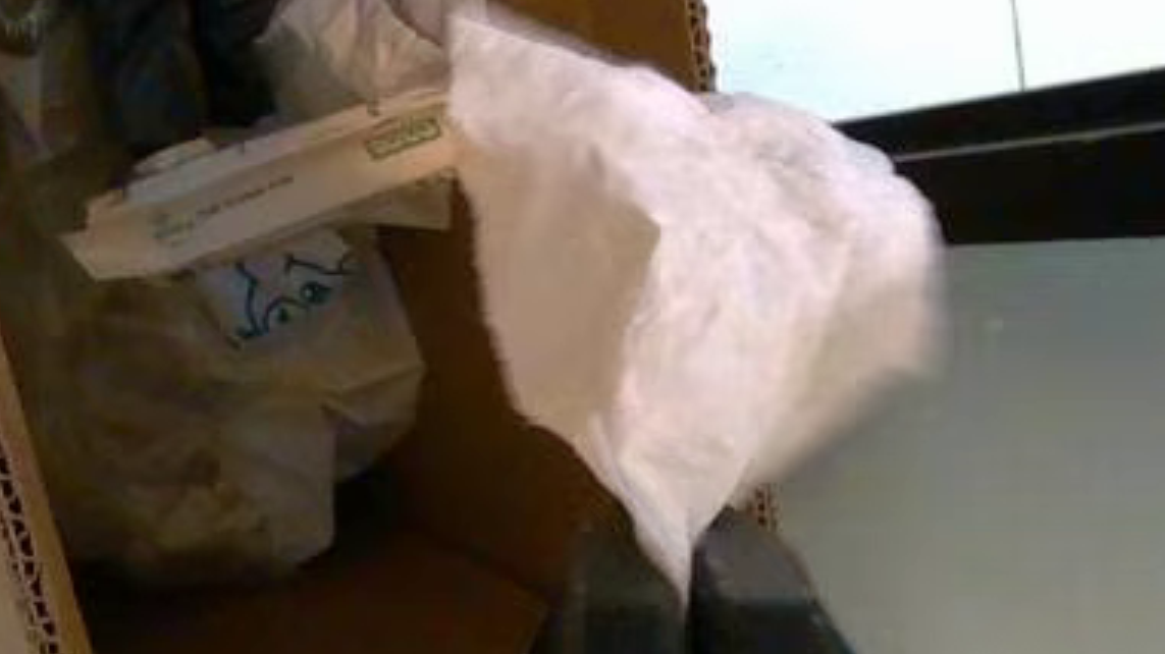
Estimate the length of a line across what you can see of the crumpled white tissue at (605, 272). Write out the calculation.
Real size ≈ 3.7 cm
Edge pixels: (500, 368), (787, 108)
Size in the image = √((787 - 500)² + (368 - 108)²) = 387 px
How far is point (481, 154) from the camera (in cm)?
11.7
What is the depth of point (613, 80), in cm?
11.7
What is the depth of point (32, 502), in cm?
19.6
